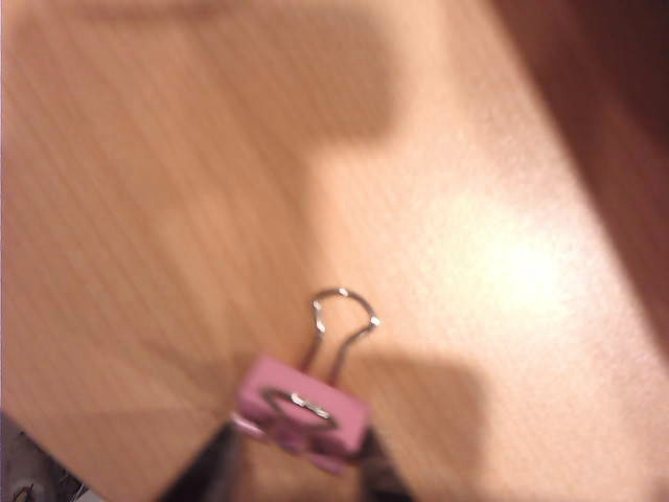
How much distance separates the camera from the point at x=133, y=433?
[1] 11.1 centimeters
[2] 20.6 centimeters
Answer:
[1] 11.1 centimeters
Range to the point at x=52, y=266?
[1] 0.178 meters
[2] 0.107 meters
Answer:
[2] 0.107 meters
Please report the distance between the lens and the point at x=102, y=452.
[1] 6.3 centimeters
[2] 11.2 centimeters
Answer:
[2] 11.2 centimeters
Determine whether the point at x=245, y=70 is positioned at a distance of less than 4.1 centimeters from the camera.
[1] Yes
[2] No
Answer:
[2] No
